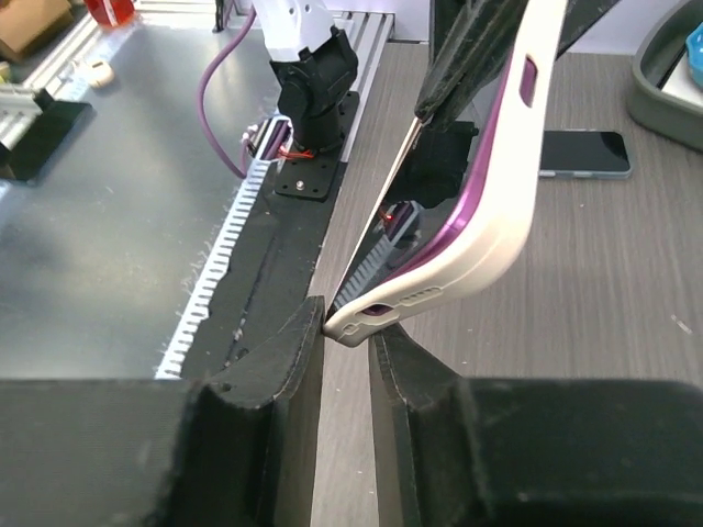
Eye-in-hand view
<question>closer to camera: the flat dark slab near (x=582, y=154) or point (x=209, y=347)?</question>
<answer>Checking the flat dark slab near (x=582, y=154) against point (x=209, y=347), the one with less depth is point (x=209, y=347).</answer>
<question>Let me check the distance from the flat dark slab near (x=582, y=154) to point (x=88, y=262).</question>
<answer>A straight line from the flat dark slab near (x=582, y=154) to point (x=88, y=262) would be 24.3 in long.</answer>
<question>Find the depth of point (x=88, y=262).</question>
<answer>Point (x=88, y=262) has a depth from the camera of 20.3 in.</answer>
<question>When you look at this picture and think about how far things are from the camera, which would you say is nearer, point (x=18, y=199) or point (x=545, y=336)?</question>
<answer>Weighing point (x=18, y=199) against point (x=545, y=336) for camera distance, the nearer is point (x=545, y=336).</answer>
